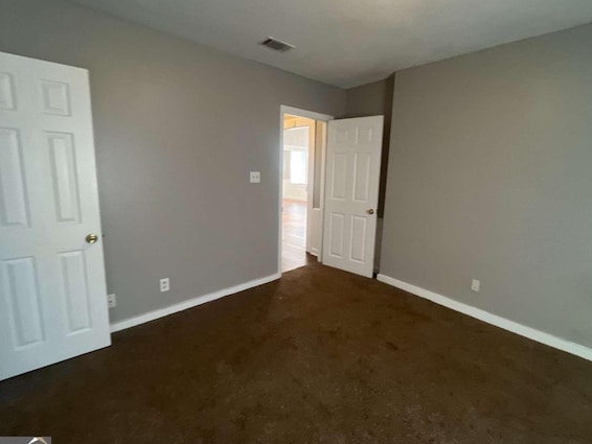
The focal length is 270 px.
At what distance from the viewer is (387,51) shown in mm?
2492

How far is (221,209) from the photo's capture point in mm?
2909

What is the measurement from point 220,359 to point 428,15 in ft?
9.67

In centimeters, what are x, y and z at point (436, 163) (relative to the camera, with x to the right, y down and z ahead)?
(150, -63, 280)

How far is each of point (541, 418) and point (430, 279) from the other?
1.50 metres

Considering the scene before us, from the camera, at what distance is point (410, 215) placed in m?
3.09

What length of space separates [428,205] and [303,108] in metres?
1.89

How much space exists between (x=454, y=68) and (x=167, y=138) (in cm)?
281

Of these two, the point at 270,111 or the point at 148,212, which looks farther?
the point at 270,111

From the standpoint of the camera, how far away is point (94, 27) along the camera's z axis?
6.66ft

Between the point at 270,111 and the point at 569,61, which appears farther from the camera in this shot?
the point at 270,111

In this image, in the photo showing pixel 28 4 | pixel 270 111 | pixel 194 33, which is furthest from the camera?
pixel 270 111

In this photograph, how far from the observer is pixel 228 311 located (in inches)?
109

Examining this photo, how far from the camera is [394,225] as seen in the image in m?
3.26

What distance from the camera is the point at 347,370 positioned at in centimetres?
199

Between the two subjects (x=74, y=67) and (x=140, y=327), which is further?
(x=140, y=327)

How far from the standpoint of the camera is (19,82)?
5.56ft

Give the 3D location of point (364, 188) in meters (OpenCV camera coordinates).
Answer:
(0.90, -0.44, 3.47)

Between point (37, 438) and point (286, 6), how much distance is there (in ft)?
9.56

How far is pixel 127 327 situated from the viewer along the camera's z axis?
251 centimetres

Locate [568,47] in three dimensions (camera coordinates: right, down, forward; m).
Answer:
(2.10, -1.35, 1.93)

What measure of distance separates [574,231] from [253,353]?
2.70 m

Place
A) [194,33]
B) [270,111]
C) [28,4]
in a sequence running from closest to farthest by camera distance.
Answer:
[28,4], [194,33], [270,111]
